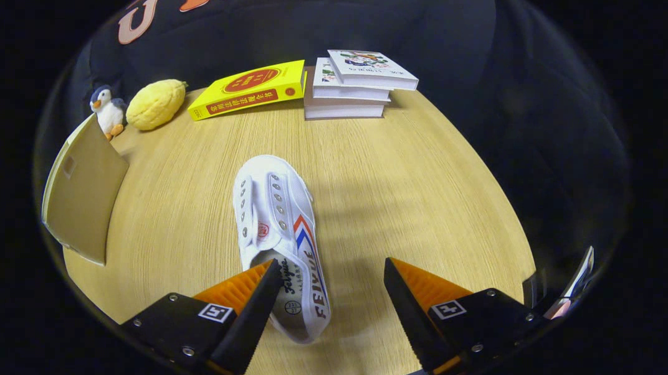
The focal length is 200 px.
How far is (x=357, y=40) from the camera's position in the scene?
471 millimetres

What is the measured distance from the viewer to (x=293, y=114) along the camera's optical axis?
371mm

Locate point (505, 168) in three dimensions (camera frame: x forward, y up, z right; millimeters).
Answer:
(661, 89, 755)

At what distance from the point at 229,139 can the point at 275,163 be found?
17.4 centimetres

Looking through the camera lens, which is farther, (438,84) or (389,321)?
(438,84)

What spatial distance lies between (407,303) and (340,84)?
37.8 centimetres

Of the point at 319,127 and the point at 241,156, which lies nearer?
the point at 241,156

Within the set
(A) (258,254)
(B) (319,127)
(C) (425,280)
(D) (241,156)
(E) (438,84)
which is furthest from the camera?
(E) (438,84)

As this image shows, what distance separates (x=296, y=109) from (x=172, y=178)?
0.932 feet

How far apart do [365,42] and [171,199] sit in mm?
690

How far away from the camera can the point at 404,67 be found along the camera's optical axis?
55.9cm

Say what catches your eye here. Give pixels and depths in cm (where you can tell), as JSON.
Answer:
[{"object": "brown box", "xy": [81, 189]}, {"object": "white canvas shoe", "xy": [277, 229], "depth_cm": 15.1}]

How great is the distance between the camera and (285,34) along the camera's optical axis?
0.43 m

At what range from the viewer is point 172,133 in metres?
0.34

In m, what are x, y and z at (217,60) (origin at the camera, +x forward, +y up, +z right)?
(0.461, 0.482, -0.383)

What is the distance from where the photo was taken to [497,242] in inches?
8.25

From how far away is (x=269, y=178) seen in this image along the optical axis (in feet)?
0.63

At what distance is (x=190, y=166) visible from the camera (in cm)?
28.3
